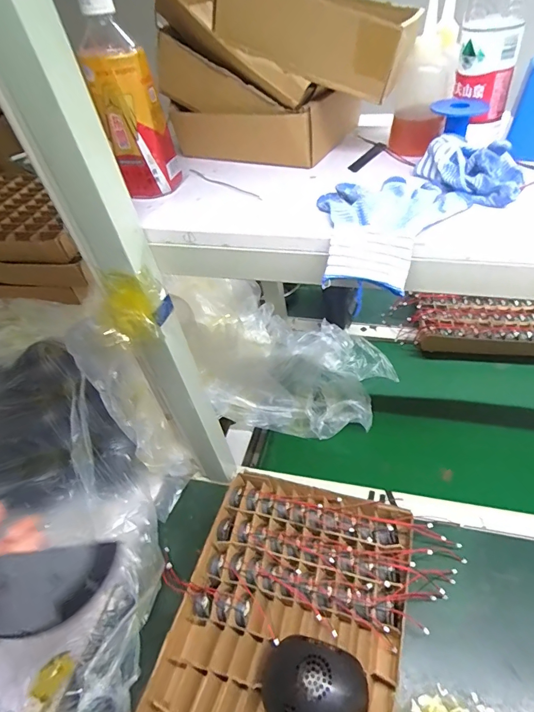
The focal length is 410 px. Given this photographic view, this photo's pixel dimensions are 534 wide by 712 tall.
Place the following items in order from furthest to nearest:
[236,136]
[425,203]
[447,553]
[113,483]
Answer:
[113,483]
[447,553]
[236,136]
[425,203]

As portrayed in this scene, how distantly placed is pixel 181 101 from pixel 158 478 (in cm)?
62.5

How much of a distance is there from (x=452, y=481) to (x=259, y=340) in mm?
508

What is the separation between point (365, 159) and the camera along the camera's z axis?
529 mm

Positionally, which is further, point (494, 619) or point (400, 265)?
point (494, 619)

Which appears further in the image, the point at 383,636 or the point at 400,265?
the point at 383,636

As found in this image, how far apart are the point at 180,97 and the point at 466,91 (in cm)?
35.4

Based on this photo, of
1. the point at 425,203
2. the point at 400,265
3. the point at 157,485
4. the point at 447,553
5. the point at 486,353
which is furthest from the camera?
the point at 486,353

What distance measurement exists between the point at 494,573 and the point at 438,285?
1.616 ft

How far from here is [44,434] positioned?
2.599 feet

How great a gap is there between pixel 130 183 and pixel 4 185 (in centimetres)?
80.5

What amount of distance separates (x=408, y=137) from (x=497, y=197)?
0.617ft

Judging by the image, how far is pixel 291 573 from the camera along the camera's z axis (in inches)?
24.10

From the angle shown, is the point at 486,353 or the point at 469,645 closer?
the point at 469,645

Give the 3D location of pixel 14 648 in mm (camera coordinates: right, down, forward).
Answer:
(-362, 424, 609)

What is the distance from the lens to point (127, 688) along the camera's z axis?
1.823 feet

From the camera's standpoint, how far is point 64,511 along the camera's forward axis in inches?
26.56

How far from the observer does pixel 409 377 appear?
0.982m

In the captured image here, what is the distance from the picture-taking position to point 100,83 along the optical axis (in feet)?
1.412

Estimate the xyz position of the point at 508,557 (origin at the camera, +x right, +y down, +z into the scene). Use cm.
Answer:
(38.8, 32.2, 61.1)

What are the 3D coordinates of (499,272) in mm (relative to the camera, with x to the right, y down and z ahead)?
(226, -80, 379)

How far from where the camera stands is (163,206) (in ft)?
1.638

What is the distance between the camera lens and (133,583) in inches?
24.10
